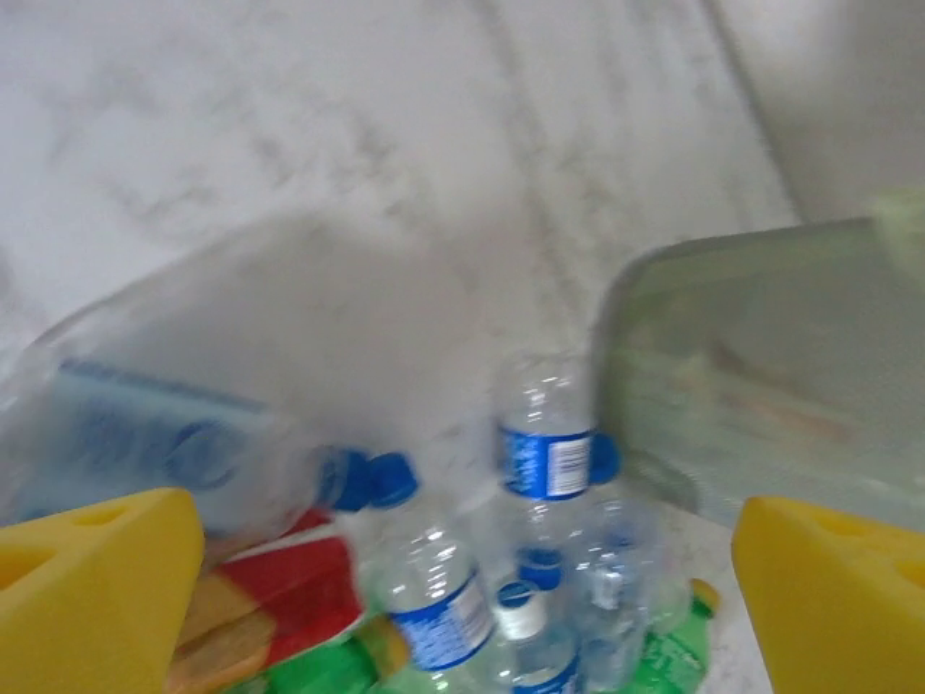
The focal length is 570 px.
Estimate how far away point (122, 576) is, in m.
0.076
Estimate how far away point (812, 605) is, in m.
0.074
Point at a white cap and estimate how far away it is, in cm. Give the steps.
Pixel: (518, 600)
Edges: (520, 580), (520, 639)
Span in the image = 639 - 580 = 59 px
Physical span ~ 3.5 cm
Depth = focal length * physical span / span in the image = 570 * 3.5 / 59 = 33.8 cm
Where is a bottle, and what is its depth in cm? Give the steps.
Pixel: (428, 581)
Edges: (375, 590), (474, 561)
Span in the image = sqrt((474 - 375)**2 + (590 - 561)**2) = 103 px
Physical span ~ 5.5 cm
Depth = focal length * physical span / span in the image = 570 * 5.5 / 103 = 30.4 cm
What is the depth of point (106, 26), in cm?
24.0
